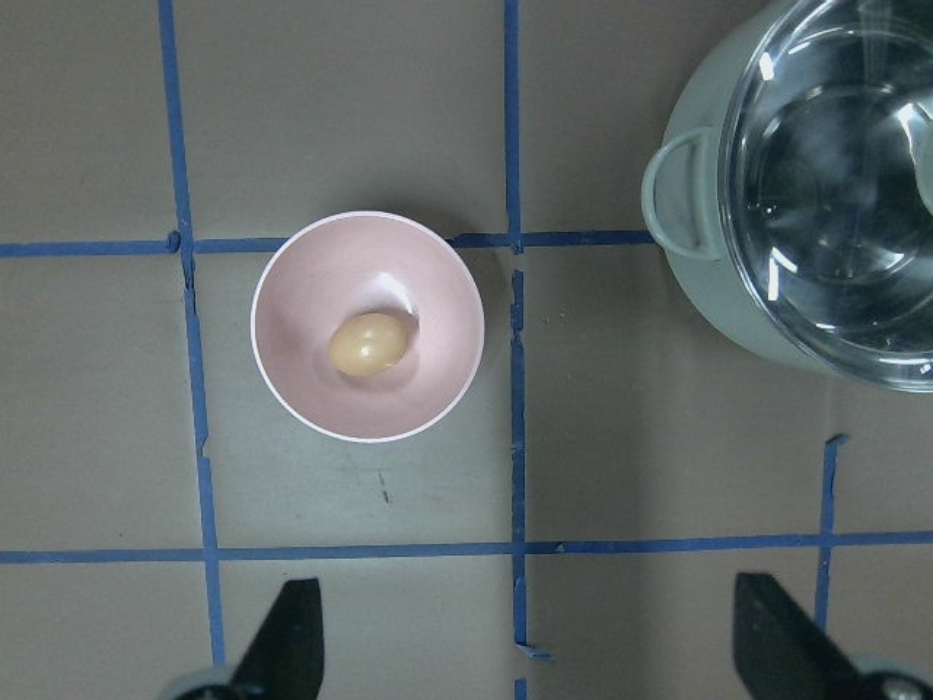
Suppose the robot is aiming for the lid but is positioned above the small tan-brown oval egg at (371, 341) by mistake. To fix this, should it move right or left?

right

Of the lid or the small tan-brown oval egg at (371, 341), which would a left-moving sweep hit last?

the small tan-brown oval egg

Moving your eyes upward from the bottom of the picture, which do you hit first: the lid or the small tan-brown oval egg at (371, 341)?

the small tan-brown oval egg

